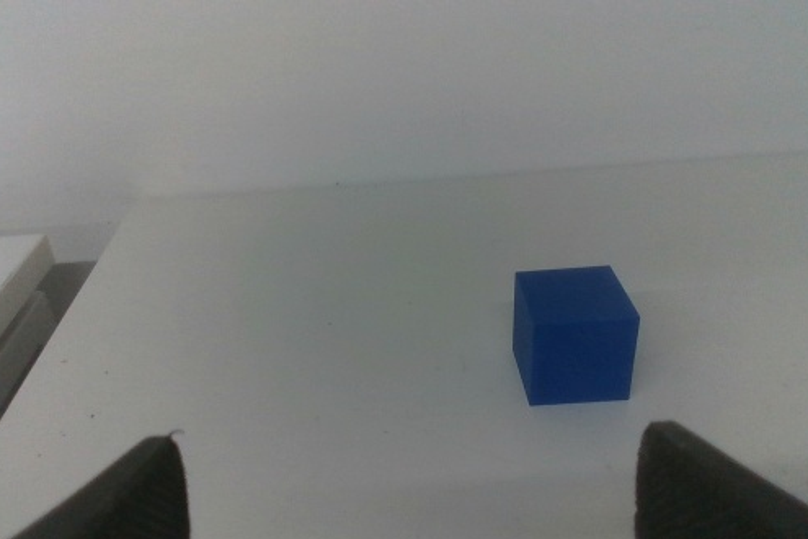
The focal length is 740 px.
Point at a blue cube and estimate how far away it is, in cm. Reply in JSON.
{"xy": [577, 319], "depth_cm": 34.8}
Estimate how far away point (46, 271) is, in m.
0.560
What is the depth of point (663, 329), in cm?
42.1
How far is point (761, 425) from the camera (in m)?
0.351
